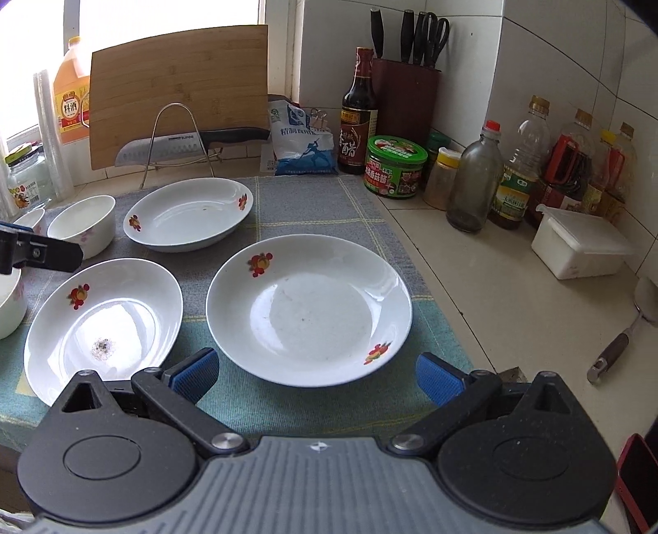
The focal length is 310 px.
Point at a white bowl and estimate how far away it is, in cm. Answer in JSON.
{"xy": [300, 310], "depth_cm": 28.3}
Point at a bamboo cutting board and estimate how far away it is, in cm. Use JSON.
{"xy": [213, 71], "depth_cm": 43.6}
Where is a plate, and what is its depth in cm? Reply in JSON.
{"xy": [186, 215], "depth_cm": 39.8}
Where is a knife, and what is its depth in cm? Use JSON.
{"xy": [179, 145], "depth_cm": 46.9}
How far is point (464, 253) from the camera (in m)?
0.39
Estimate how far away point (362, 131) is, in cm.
49.0
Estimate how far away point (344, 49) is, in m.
0.47
